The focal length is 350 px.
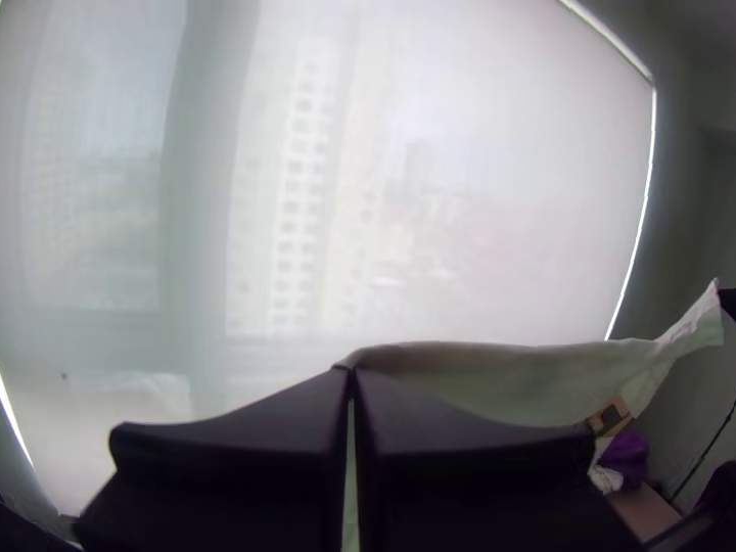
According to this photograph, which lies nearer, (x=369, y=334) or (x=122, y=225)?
(x=122, y=225)

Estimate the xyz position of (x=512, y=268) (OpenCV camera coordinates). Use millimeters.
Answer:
(353, -20, 811)

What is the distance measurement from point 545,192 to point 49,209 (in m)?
1.056

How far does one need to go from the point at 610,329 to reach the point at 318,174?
1204 millimetres

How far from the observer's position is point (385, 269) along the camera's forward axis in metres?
0.697

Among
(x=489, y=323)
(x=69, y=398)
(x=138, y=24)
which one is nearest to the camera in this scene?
(x=138, y=24)

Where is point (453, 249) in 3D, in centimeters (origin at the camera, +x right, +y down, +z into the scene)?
(18.2, -5.6, 73.5)

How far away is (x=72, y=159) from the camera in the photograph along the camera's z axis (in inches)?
16.70

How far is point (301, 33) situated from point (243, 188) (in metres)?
0.297

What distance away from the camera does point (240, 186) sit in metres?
0.558

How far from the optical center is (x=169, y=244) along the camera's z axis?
539 millimetres

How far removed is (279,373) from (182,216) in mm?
369

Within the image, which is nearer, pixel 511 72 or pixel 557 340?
pixel 511 72

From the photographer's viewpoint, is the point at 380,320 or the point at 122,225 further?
the point at 380,320

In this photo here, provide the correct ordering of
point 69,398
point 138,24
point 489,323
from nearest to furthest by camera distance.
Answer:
1. point 138,24
2. point 69,398
3. point 489,323

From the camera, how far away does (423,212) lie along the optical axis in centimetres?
68.2

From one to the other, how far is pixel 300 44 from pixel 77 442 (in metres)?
0.996

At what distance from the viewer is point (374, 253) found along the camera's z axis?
677 millimetres

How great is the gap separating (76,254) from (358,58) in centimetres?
61.7

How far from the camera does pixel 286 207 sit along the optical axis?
23.47 inches

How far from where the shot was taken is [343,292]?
683mm

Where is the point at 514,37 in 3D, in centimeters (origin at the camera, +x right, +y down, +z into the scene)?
(33.3, -52.9, 60.2)

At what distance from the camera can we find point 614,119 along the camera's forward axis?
77.5 cm
